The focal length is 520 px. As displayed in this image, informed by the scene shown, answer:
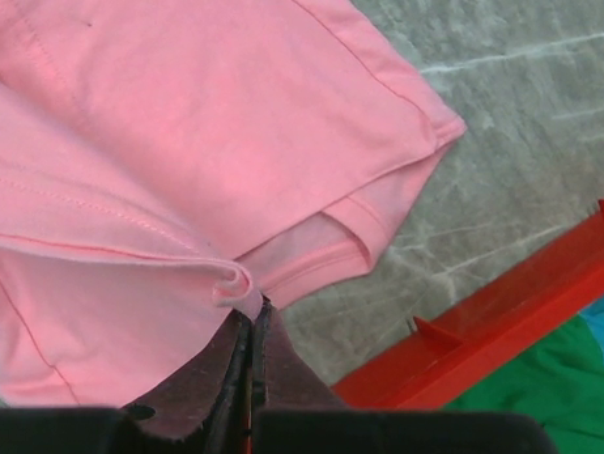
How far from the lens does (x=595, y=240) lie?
0.303 metres

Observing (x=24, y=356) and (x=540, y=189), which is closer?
(x=24, y=356)

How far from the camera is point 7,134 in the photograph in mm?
177

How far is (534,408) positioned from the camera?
0.295m

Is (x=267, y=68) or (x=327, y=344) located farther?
(x=327, y=344)

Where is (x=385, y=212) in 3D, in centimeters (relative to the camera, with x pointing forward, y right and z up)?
(28.6, 4.5, 0.8)

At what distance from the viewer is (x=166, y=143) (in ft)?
0.843

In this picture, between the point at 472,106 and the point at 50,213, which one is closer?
the point at 50,213

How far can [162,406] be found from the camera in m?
0.075

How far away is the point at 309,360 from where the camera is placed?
0.294m

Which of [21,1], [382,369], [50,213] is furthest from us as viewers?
[382,369]

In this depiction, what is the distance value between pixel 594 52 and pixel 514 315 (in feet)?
0.621

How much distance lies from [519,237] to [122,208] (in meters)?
0.254

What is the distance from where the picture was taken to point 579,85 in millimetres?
332

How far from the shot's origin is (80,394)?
0.766 feet

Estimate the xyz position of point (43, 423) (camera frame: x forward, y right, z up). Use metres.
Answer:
(0.032, -0.017, -0.013)

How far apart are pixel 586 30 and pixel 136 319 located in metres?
0.313

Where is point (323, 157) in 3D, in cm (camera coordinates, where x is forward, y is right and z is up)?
(27.8, 1.1, 3.7)

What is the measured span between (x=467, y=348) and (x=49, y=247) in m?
0.185

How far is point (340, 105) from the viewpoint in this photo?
27.7 centimetres

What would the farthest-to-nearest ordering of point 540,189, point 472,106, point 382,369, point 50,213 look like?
point 540,189 → point 472,106 → point 382,369 → point 50,213

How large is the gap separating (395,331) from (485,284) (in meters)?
0.066

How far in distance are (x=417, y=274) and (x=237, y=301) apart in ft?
0.620
